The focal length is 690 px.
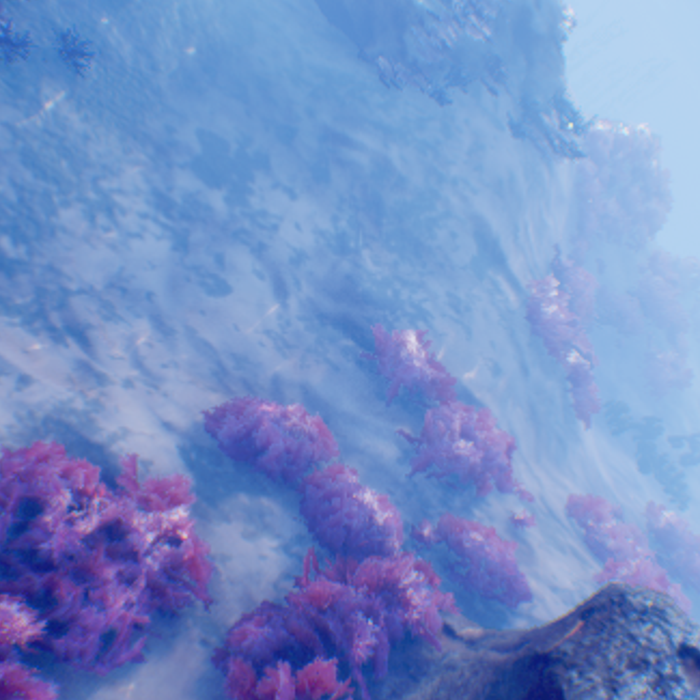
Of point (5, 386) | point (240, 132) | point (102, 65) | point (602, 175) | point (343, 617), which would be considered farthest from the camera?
point (602, 175)

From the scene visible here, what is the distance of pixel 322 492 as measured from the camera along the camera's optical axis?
8.21 meters

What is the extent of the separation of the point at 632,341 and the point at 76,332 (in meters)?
18.7

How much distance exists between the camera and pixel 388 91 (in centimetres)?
1351

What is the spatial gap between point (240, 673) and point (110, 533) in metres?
1.67

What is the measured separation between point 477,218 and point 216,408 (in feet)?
24.5

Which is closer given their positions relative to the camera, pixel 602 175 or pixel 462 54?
pixel 462 54

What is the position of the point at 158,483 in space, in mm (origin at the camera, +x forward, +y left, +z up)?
(6863, 1880, -1296)

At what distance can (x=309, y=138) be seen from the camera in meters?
12.1

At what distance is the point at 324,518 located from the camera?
7996 millimetres

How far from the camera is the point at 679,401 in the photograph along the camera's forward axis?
23.8 meters

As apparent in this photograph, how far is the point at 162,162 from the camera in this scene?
9.90 metres

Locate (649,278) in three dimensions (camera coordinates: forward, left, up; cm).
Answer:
(2239, -982, 238)

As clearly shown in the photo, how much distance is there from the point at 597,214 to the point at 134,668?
1915cm

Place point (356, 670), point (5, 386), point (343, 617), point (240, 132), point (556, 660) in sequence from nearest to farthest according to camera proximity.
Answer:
1. point (556, 660)
2. point (356, 670)
3. point (343, 617)
4. point (5, 386)
5. point (240, 132)

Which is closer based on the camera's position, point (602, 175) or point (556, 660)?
point (556, 660)

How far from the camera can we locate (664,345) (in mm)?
23683

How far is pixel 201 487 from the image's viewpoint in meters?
7.61

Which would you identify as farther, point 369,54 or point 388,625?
point 369,54

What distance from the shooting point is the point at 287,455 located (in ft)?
27.6

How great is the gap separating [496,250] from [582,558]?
636cm

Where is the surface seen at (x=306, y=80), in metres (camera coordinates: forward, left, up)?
(12.69, 0.80, 5.06)

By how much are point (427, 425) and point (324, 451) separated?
1830 mm
